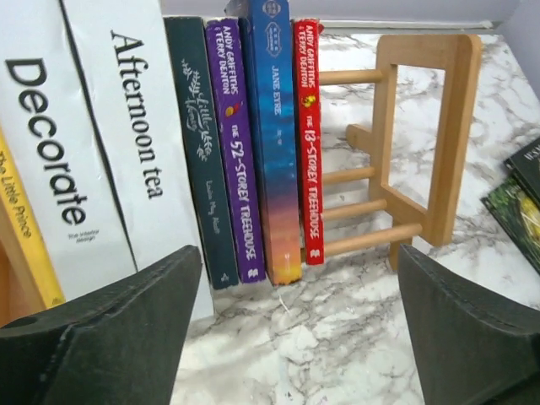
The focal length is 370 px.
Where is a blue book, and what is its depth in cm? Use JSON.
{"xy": [273, 103], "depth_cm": 23.7}
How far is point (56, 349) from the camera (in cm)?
6.5
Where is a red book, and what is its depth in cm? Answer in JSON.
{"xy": [305, 27], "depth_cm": 24.3}
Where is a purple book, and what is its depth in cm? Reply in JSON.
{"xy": [221, 29], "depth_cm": 22.0}
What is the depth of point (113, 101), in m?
0.190
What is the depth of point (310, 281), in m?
0.434
